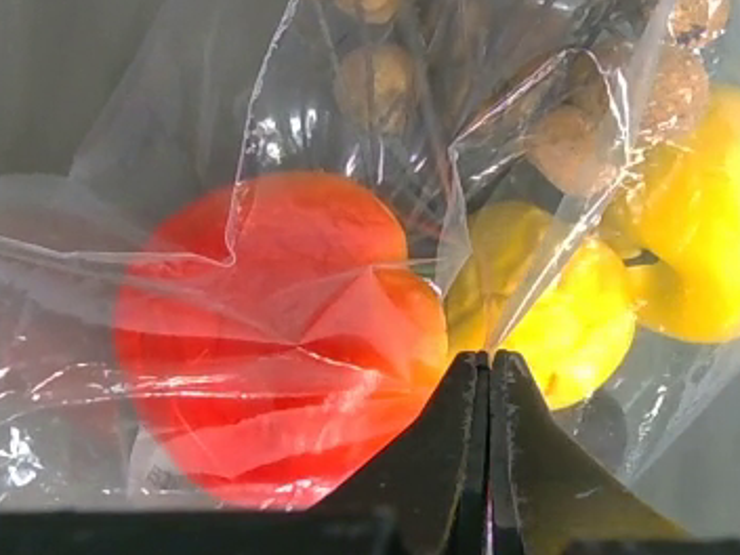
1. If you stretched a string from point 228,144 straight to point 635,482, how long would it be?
21.8 centimetres.
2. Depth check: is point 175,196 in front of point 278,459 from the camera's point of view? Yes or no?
No.
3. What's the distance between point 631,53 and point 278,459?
12.4 centimetres.
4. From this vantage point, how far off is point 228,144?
21.4 centimetres.
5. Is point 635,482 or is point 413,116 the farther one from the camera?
Point 635,482.
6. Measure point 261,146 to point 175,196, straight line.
2.7 centimetres.
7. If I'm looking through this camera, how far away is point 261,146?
21.0 centimetres.
